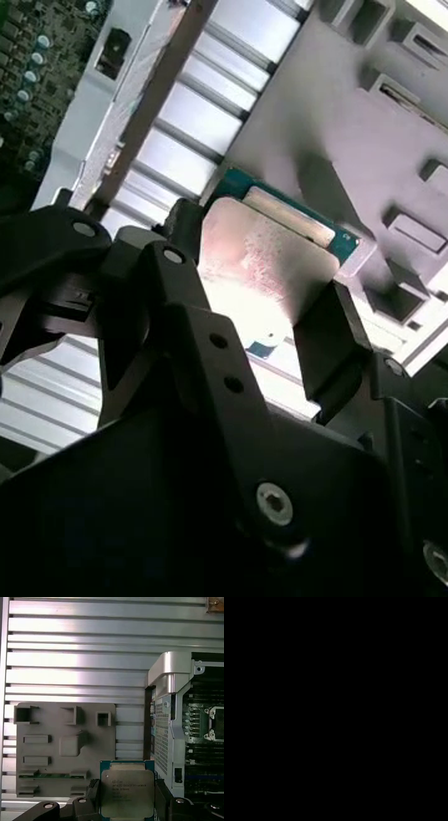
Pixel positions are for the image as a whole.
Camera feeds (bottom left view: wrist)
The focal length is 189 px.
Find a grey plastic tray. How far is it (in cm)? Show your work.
Location: (50, 748)
Opposite edges: (16, 749), (115, 749)
Size in the image = 115 - 16 = 99 px
Actual size ≈ 22.0 cm
Depth = focal length · actual size / size in the image = 189 · 22.0 / 99 = 42.0 cm
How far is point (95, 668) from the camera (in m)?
0.42
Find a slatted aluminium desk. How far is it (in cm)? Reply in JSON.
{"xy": [74, 644], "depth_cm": 42.5}
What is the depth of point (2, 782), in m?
0.42
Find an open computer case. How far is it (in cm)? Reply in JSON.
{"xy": [169, 672], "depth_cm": 25.7}
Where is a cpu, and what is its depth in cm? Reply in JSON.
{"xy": [127, 795], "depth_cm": 15.0}
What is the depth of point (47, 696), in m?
0.42
